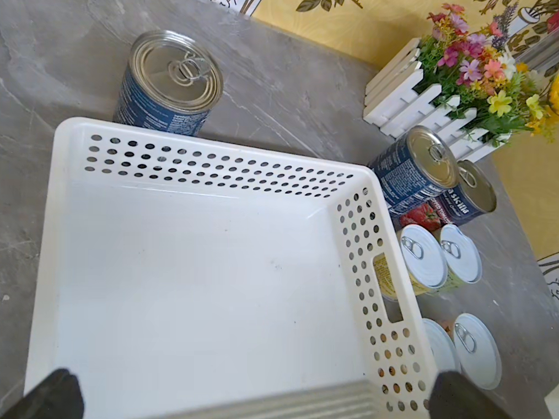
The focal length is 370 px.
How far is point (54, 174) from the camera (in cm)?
26.4
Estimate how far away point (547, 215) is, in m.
0.748
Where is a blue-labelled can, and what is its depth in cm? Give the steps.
Position in the image: (171, 83)
Endpoints: (125, 72), (220, 96)
Span in pixels = √((220 - 125)² + (96 - 72)²) = 98 px
Physical span ≈ 8.5 cm
Depth = focal length × physical span / span in pixels = 370 × 8.5 / 98 = 32.1 cm
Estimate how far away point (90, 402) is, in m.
0.284
